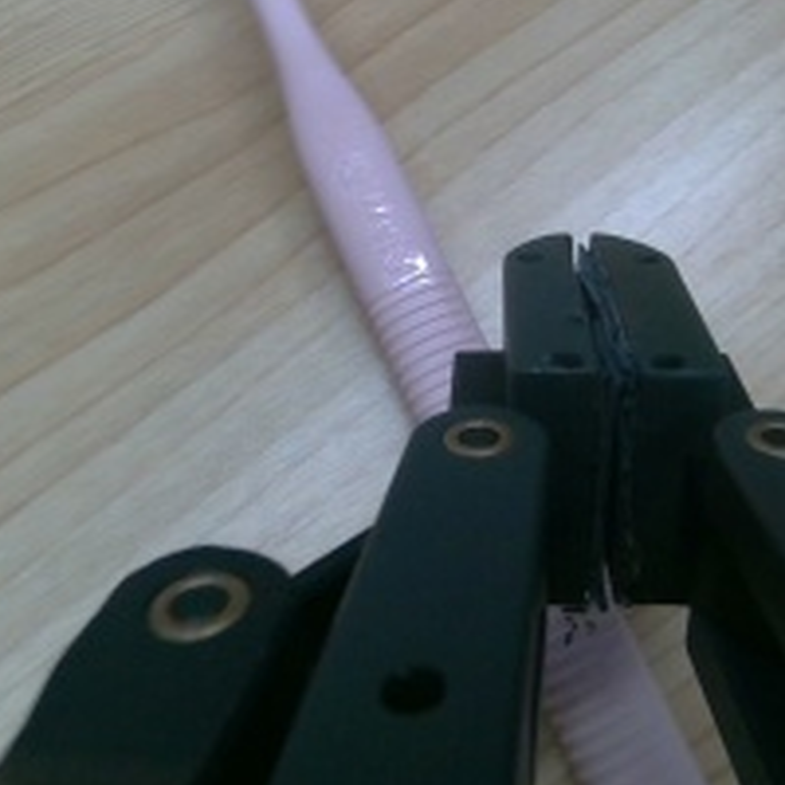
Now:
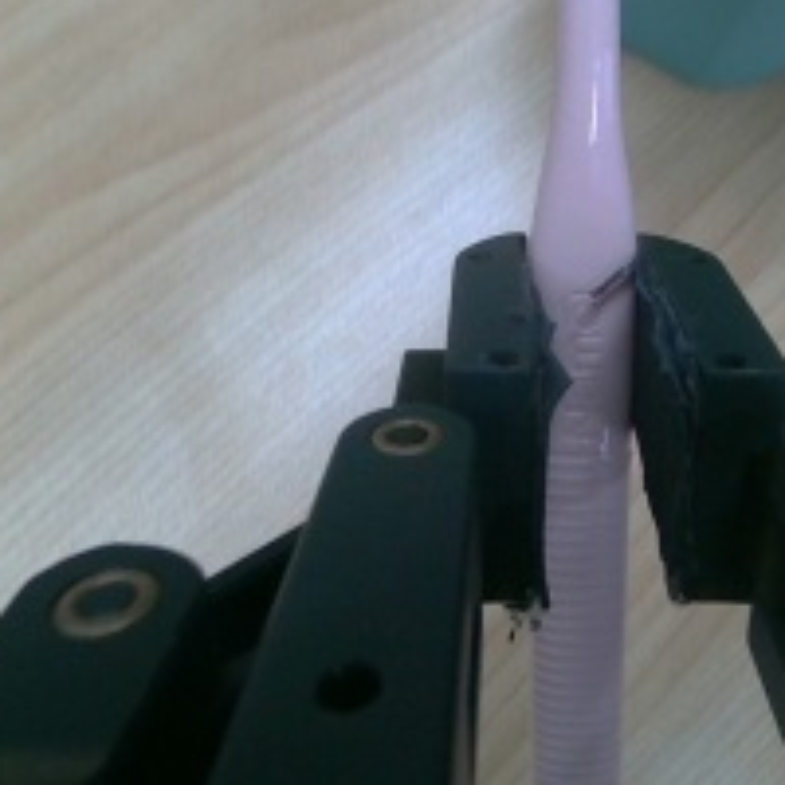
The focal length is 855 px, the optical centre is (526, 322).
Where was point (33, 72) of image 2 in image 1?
out of view
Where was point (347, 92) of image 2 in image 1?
out of view
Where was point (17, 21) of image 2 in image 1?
out of view
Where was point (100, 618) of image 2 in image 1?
on the gripper
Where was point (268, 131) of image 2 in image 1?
out of view
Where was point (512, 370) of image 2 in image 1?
on the gripper
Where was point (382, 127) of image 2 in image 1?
out of view
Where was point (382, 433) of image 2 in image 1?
on the gripper
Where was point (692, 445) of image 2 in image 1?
on the gripper
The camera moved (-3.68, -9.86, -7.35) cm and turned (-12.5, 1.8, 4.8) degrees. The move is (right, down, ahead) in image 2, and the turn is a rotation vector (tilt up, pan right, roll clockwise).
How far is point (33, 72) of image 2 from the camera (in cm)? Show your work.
Same point in image 1: out of view, so can't triangulate
Depth ≈ 20.8 cm
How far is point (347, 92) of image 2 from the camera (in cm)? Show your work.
Same point in image 1: out of view, so can't triangulate
Depth ≈ 21.2 cm
